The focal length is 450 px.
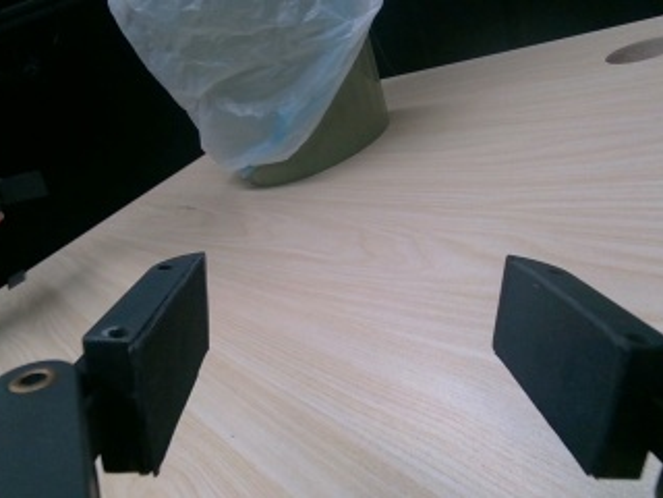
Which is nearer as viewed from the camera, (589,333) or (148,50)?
(589,333)

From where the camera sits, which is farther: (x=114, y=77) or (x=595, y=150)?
(x=114, y=77)

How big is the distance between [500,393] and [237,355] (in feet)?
0.44

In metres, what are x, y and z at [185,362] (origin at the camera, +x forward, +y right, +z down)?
(0.085, -0.028, 0.022)

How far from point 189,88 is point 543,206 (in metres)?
0.31

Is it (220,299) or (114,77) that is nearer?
(220,299)

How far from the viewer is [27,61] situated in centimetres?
94.4

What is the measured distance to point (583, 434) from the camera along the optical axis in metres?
0.07

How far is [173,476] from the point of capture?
18.5cm

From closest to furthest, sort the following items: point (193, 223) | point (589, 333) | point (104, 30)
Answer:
1. point (589, 333)
2. point (193, 223)
3. point (104, 30)

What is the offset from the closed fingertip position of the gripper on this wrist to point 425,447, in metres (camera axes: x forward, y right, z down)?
(0.043, 0.029, 0.061)

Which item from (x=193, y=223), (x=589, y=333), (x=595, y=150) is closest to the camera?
(x=589, y=333)

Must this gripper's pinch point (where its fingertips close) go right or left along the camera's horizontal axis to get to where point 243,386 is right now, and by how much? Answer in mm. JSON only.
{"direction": "left", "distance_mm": 46}

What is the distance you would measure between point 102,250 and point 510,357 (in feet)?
1.68

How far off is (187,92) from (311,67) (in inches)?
4.50

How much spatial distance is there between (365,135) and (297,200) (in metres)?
0.10

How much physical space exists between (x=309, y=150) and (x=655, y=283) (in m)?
0.30

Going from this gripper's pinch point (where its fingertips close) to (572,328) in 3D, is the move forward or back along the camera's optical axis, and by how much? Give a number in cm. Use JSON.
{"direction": "back", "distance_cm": 3.5}

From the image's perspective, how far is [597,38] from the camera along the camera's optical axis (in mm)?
431

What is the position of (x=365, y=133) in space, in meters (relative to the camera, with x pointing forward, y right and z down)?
(0.430, 0.032, -0.109)

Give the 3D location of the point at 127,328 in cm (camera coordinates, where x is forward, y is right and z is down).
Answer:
(6.7, -3.1, 1.2)

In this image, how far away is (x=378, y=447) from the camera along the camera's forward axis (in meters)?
0.16

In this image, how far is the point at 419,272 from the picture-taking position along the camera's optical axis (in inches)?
9.36

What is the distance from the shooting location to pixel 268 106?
392 millimetres

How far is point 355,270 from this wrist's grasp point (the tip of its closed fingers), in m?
0.15

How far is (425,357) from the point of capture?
188mm

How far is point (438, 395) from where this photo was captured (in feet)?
0.56
